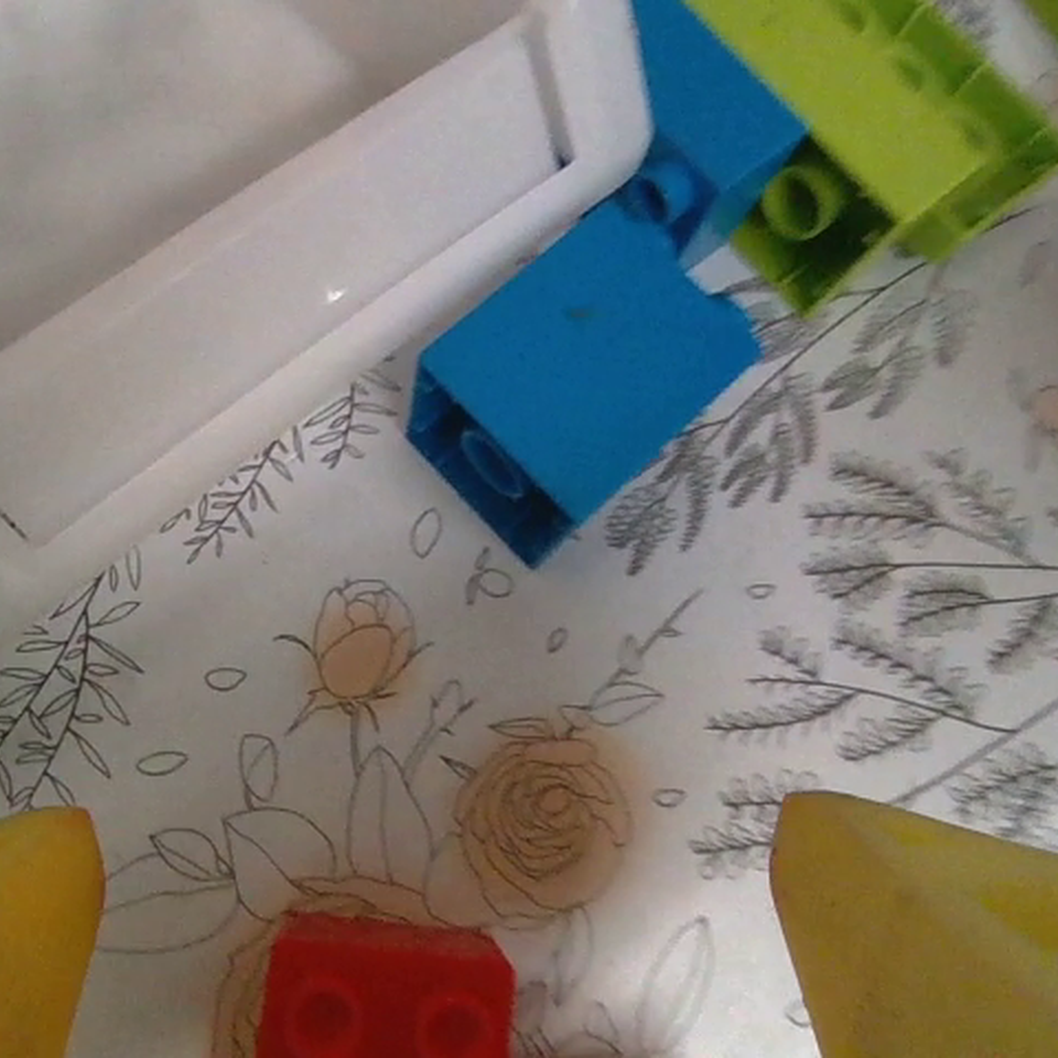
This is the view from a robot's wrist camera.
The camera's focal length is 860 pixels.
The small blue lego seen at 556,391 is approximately 3.1 cm in width.
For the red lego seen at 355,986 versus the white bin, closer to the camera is the red lego.
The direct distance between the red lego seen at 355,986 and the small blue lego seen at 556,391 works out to 8.0 cm.
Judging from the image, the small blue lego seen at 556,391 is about 4.8 cm long.
